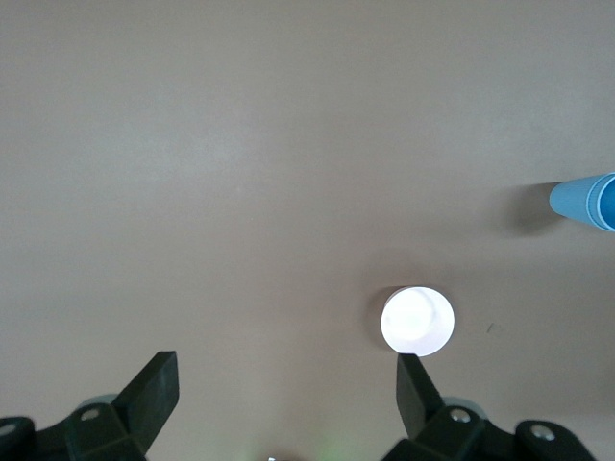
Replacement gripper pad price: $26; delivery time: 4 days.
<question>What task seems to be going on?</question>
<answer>Possibly picking up or moving cups</answer>
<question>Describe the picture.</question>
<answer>Two black gripper fingers reach in from the bottom over a plain greyish surface, with a round white cup-like object near the right finger and a blue cup lying at the right edge.</answer>
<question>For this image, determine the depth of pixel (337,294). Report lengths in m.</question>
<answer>0.640</answer>
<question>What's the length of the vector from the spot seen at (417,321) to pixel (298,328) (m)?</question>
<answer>0.206</answer>
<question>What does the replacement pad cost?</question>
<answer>The replacement gripper pad costs $26.</answer>
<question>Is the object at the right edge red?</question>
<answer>No, the object at the right edge is blue.</answer>
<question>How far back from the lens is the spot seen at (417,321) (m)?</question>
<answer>0.640</answer>
